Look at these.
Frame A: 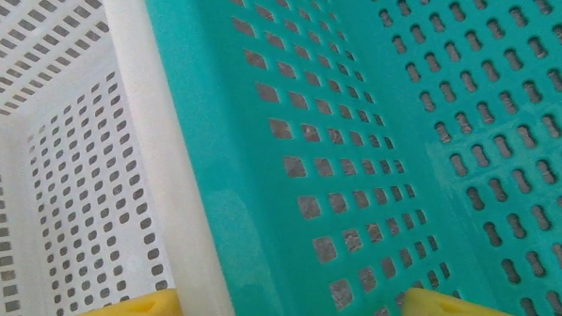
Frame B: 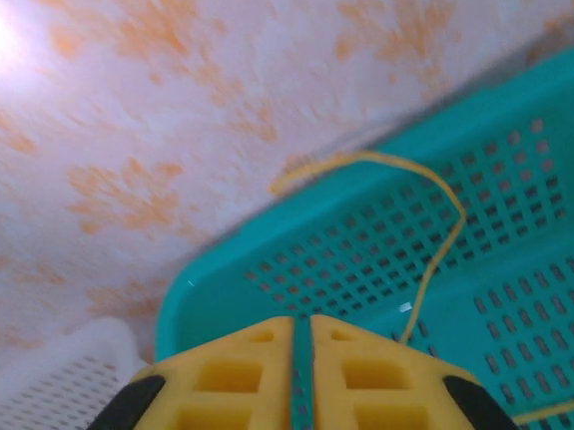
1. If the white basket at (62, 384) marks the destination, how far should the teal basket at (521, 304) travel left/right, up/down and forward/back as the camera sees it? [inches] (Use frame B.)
left 11.1in, down 2.7in and forward 1.8in
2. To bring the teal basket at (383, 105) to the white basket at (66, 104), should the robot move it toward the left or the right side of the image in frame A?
left
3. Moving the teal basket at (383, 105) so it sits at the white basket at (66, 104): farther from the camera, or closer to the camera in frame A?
farther
